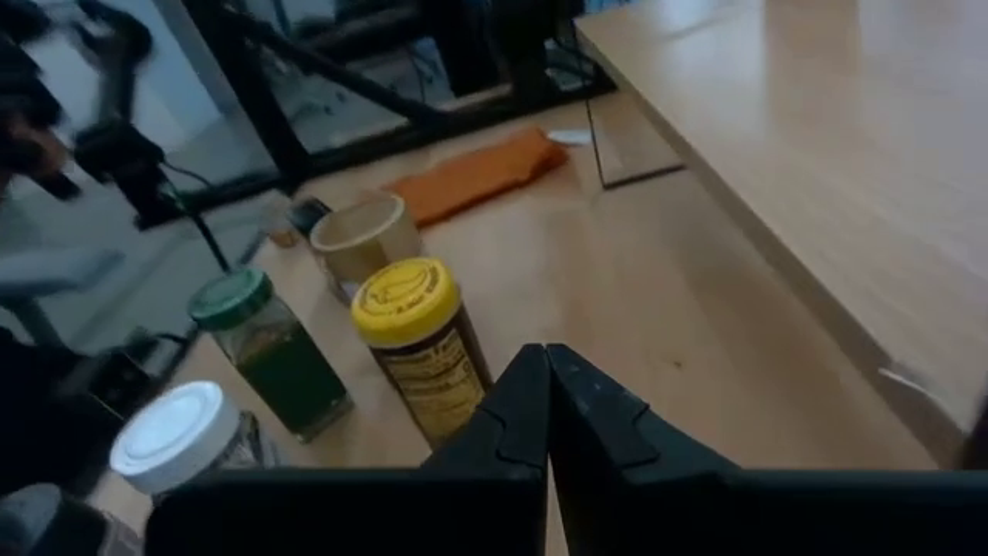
If the yellow-lidded jar is handed over to where the green lid sits, which way does it travel in the image, right or left?
Answer: Left.
If this photo were cut into a left photo and a right photo, which one, left or right, would the green lid mostly fit into?
Answer: Left.
If I slice the image with a vertical cut through the gripper, which piece, left or right, would contain the yellow-lidded jar?
Answer: Left.
